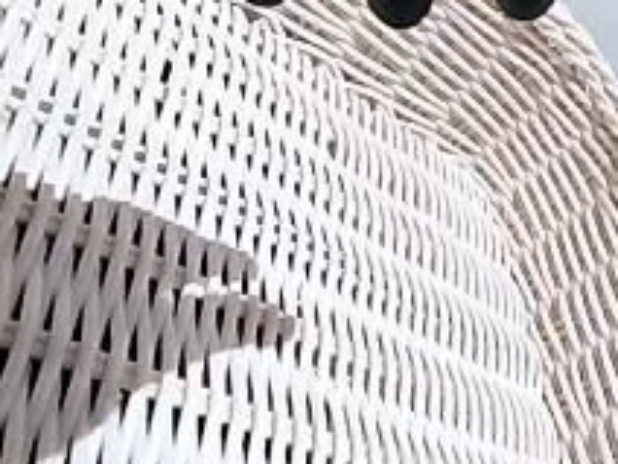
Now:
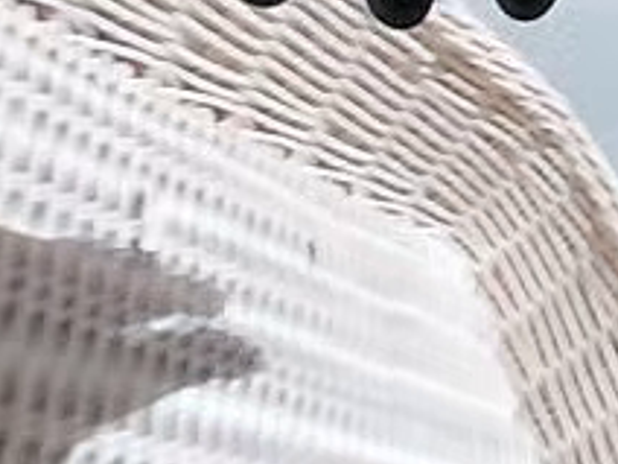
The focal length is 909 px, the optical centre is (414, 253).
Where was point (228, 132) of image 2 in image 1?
[258, 32]
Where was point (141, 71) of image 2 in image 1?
out of view
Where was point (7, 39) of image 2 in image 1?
out of view
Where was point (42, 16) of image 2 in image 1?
out of view
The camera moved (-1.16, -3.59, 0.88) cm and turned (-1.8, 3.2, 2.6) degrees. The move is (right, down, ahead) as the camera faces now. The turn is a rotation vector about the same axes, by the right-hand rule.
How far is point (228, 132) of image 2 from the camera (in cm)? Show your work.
Same point in image 1: (258, 32)
Lens distortion: small
Corrected for the turn = (258, 32) rotated by (1.8, -3.2, -2.6) degrees = (193, 7)
Disparity in y = 7 - 132 = -125 px
Pixels from centre = 7 - 253 = -246 px
Depth = (focal length * move down - pixels from centre * move ahead) / disparity = (909 * (-3.59) - (-246) * 0.88) / (-125) = (-3263.31 - (-216.48)) / (-125) = -3046.83 / (-125) = 24.4 cm
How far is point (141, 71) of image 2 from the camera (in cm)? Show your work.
Same point in image 1: out of view, so can't triangulate
Depth: about 23.1 cm
